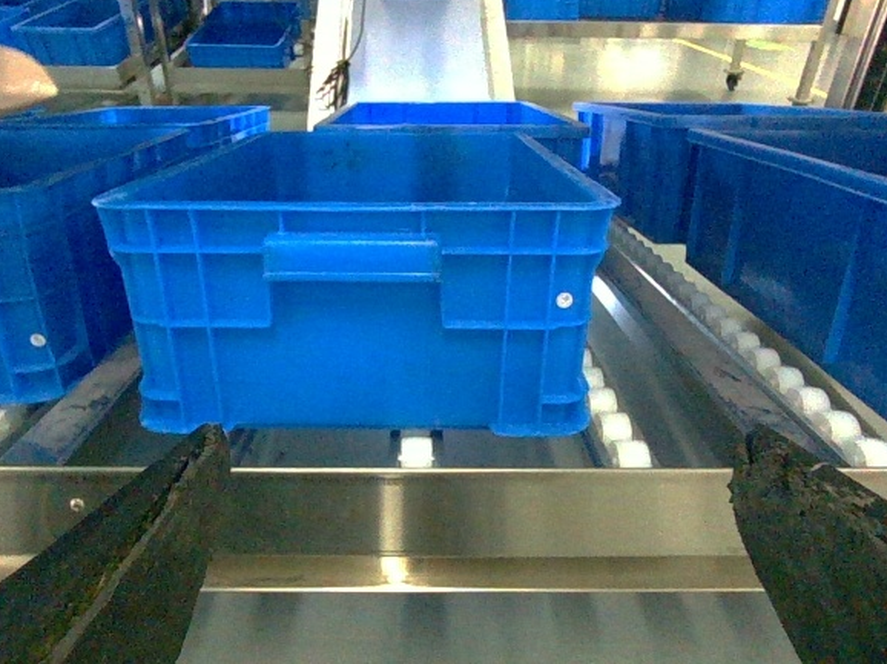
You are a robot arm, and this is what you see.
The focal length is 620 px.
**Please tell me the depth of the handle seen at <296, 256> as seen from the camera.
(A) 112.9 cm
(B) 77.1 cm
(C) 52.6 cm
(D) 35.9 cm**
D

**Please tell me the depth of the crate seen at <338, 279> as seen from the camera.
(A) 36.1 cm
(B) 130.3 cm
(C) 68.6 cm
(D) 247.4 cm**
A

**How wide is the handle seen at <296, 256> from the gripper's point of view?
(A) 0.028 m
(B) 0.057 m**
A

